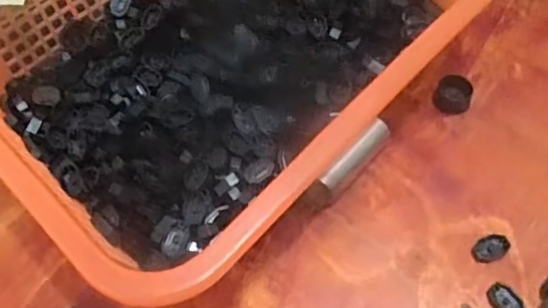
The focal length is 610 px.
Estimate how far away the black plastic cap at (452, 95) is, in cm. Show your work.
Opposite edges: (432, 94), (473, 94)
Physical size ≈ 3.0 cm
Size in pixels = 473 - 432 = 41 px
Depth = focal length · physical size / size in pixels = 610 · 3.0 / 41 = 44.6 cm
